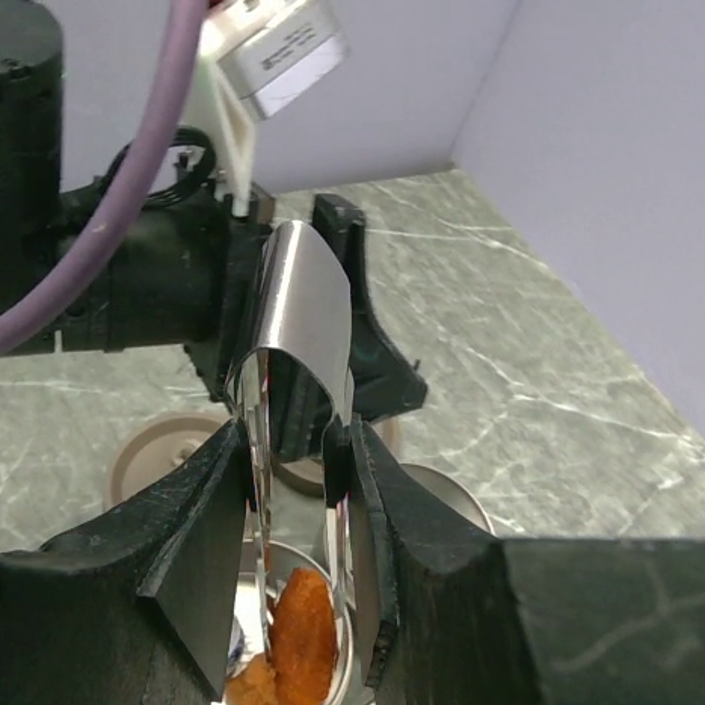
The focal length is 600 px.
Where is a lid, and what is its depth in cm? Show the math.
Position in the image: (174, 437)
Opposite edges: (106, 493), (199, 414)
Apparent size = √((199 − 106)² + (493 − 414)²) = 122 px
Physical size ≈ 8.6 cm
Distance from the camera = focal length × physical size / apparent size = 600 × 8.6 / 122 = 42.3 cm
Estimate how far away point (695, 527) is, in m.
0.494
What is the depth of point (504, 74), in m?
0.686
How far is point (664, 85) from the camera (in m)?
0.534
